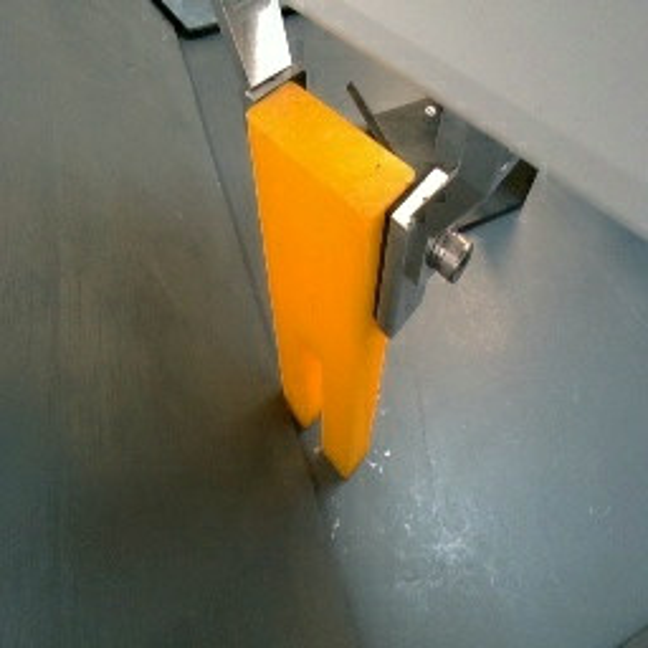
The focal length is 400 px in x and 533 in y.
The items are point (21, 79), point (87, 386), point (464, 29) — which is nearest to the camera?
point (464, 29)

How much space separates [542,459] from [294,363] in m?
0.154

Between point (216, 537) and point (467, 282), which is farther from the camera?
point (467, 282)

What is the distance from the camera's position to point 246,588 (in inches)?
6.12

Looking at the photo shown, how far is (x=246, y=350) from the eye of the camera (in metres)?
0.231

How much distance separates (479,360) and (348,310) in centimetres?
15.9

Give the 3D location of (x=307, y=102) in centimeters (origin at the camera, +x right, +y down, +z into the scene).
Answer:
(-0.3, -5.3, 12.6)

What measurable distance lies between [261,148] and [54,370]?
100mm

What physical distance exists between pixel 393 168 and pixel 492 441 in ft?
0.565

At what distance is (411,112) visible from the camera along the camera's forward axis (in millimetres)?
361

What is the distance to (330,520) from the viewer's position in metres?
0.216

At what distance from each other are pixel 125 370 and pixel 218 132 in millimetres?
240

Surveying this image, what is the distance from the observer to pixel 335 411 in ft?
0.624

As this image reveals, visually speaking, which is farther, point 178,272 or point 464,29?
point 178,272

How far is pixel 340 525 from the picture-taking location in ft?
0.705

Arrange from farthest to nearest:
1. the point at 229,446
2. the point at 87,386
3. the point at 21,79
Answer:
the point at 21,79, the point at 229,446, the point at 87,386

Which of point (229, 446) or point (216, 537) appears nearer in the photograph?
point (216, 537)

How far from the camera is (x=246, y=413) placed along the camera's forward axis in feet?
0.673

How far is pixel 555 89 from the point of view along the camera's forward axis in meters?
0.062

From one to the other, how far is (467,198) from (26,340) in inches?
6.10

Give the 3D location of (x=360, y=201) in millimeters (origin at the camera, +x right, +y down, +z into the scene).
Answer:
(12, -25, 107)

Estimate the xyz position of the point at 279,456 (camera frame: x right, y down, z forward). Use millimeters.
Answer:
(-19, 52, 206)

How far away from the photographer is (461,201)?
0.334ft
